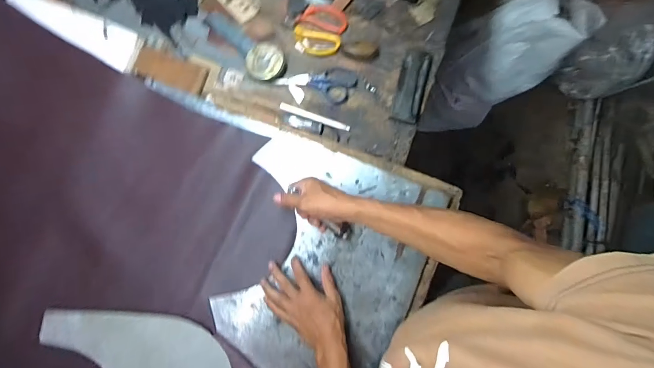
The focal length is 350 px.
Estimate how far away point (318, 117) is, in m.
0.68
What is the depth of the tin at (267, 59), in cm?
69.5
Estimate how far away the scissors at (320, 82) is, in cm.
69.4
